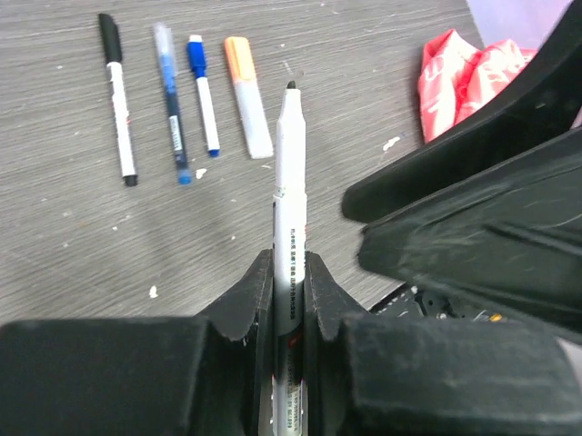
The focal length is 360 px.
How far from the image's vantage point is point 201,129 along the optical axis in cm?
31.7

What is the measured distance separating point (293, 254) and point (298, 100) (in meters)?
0.044

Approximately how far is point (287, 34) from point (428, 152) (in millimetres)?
303

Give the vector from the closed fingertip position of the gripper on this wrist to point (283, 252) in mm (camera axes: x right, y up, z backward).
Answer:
(0, 7, 44)

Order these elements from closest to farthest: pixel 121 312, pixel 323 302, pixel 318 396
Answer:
1. pixel 318 396
2. pixel 323 302
3. pixel 121 312

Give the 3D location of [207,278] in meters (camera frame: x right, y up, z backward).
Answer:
(-0.070, -0.049, -0.299)

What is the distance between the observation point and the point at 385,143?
422mm

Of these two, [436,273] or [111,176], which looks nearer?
[436,273]

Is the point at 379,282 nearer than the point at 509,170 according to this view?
No

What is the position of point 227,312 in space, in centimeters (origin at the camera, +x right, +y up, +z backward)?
(-1.5, -2.2, -8.4)

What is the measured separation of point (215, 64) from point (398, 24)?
0.278 m

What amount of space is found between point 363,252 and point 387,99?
1.259 feet

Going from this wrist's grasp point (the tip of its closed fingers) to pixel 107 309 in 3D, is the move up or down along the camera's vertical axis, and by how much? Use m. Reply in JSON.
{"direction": "down", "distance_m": 0.049}

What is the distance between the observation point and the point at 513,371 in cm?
3.2

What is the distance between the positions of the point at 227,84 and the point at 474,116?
253mm

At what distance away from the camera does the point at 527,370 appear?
0.105 feet

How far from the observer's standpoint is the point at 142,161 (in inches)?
11.39

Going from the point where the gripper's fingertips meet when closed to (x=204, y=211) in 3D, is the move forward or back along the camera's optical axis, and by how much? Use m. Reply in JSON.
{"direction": "forward", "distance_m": 0.158}

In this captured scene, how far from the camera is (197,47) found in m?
0.315

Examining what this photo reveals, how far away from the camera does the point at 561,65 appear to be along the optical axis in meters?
0.124

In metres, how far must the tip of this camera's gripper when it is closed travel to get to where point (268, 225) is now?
0.185

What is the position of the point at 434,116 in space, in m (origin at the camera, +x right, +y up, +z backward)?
(0.175, 0.126, -0.432)

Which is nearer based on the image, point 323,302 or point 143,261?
point 323,302

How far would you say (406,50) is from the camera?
46.8 centimetres

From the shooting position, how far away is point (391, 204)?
142 millimetres

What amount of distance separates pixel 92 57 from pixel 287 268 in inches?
10.95

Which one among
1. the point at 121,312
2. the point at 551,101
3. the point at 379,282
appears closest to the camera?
the point at 551,101
